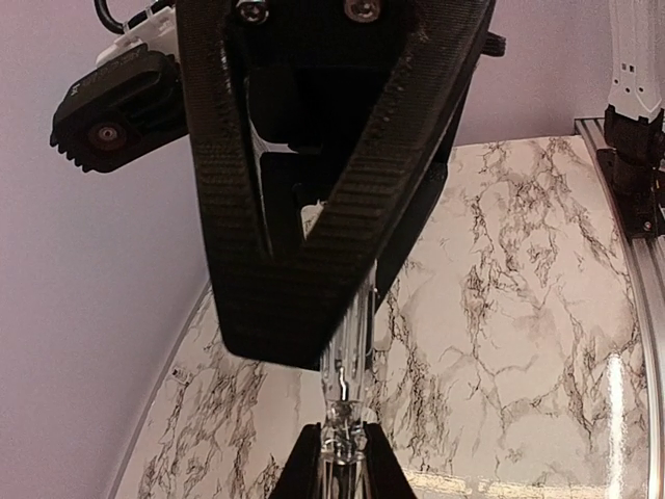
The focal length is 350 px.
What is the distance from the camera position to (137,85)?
0.093 m

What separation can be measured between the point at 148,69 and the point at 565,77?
68.7cm

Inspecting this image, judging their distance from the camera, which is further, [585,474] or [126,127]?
[585,474]

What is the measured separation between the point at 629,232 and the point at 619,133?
0.132 meters

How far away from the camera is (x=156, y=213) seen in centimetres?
60.2

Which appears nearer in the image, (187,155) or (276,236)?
(276,236)

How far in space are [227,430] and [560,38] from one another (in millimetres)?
831

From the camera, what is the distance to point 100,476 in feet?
1.419

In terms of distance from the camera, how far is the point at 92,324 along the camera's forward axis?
18.80 inches

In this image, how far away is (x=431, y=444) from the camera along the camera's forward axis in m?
0.327

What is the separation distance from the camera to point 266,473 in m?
0.372

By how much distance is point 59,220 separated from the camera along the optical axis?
0.433 m

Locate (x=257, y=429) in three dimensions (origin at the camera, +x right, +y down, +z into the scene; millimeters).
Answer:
(-108, 229, 419)

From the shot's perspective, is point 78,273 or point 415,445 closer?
point 415,445

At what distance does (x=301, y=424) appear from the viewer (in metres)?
0.402

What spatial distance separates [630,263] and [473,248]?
0.738 feet

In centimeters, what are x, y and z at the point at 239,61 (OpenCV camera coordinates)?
(-2.1, -4.0, 6.3)

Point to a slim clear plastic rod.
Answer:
[348,343]
